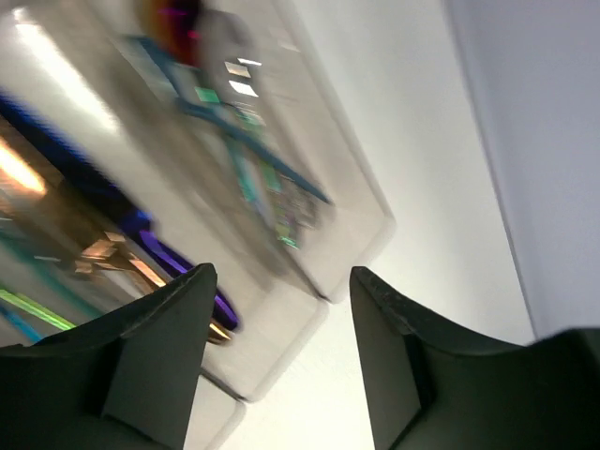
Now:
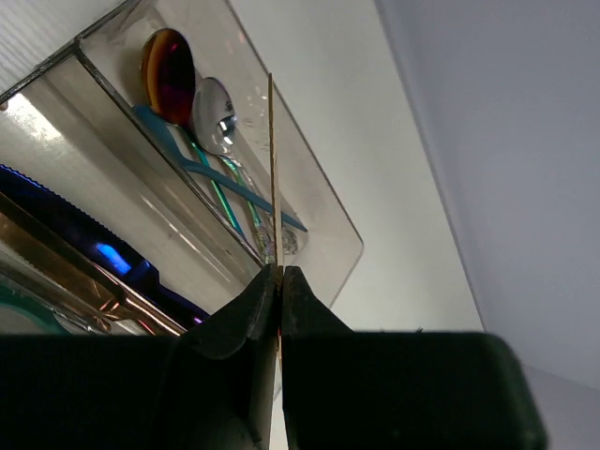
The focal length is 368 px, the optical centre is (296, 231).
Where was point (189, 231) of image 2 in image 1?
[196, 185]
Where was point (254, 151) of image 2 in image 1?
[279, 107]
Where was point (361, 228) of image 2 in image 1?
[397, 211]
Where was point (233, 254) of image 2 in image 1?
[245, 218]
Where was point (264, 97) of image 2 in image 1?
[295, 49]
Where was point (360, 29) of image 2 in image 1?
out of view
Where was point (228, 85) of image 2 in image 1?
[249, 31]
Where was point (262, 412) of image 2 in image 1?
on the gripper
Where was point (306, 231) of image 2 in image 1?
[330, 204]
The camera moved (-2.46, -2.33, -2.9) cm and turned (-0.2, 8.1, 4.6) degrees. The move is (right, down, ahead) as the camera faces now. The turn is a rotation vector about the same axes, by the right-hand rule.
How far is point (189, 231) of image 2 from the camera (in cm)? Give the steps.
In image 1: (196, 185)
Lens distortion: small
With the camera's turn undone = (196, 185) rotated by (0.2, -8.1, -4.6) degrees = (134, 192)
Disparity in x = 134 - 189 = -55 px
Pixels from centre = 134 - 296 = -162 px
Depth = (focal length * move right - pixels from centre * move ahead) / disparity = (368 * (-2.46) - (-162) * (-2.9)) / (-55) = (-905.28 - 469.8) / (-55) = -1375.08 / (-55) = 25.0 cm
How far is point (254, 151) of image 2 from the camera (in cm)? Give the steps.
In image 1: (279, 107)
Lens distortion: small
With the camera's turn undone = (279, 107) rotated by (0.2, -8.1, -4.6) degrees = (216, 107)
Disparity in y = 107 - 151 = -44 px
Pixels from centre = 107 - 231 = -124 px
Depth = (focal length * move down - pixels from centre * move ahead) / disparity = (368 * (-2.33) - (-124) * (-2.9)) / (-44) = (-857.44 - 359.6) / (-44) = -1217.04 / (-44) = 27.7 cm
